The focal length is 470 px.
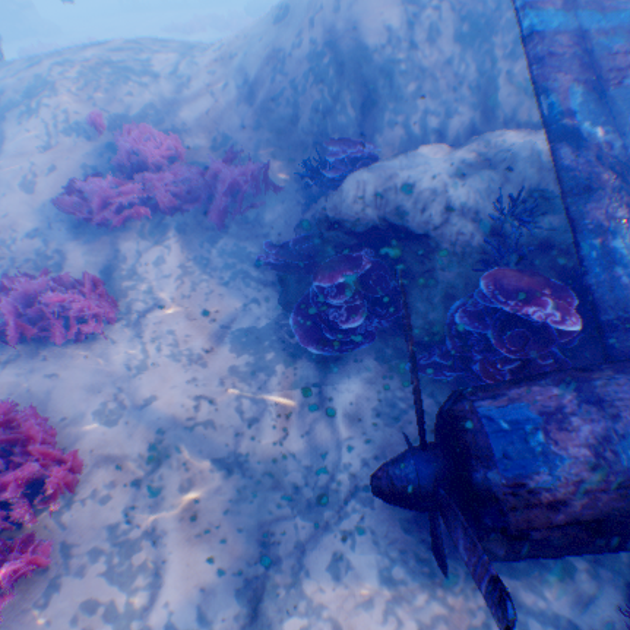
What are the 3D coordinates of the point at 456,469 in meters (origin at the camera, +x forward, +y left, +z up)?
(3.77, -1.16, -1.27)

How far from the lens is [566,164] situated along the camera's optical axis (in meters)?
4.89

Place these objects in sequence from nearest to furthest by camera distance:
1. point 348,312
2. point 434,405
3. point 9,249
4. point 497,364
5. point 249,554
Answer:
1. point 249,554
2. point 497,364
3. point 434,405
4. point 348,312
5. point 9,249

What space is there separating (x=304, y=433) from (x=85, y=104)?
8077mm

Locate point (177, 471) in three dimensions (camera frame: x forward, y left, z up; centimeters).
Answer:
(471, 141, -161)

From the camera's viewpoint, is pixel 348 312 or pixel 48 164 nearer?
pixel 348 312

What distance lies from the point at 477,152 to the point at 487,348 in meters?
3.35

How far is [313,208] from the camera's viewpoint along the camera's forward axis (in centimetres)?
754

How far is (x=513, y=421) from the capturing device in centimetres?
334

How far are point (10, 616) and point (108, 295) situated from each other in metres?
4.20

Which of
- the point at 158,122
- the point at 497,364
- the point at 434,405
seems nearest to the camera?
the point at 497,364

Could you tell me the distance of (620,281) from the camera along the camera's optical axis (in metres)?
4.58

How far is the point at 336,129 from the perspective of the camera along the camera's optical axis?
323 inches

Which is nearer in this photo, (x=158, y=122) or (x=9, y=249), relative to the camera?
(x=9, y=249)

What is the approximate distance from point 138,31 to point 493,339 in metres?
37.3

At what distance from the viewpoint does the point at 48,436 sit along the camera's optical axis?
467 cm

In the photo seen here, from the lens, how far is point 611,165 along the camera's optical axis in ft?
16.0

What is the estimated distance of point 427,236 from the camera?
6042mm

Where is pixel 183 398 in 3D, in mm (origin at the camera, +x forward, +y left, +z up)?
(5513, 1567, -1000)

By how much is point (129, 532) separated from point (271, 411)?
188 centimetres

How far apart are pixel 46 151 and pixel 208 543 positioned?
799 cm

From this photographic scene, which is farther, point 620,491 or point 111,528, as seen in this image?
point 111,528

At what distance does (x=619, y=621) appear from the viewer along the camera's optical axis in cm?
360
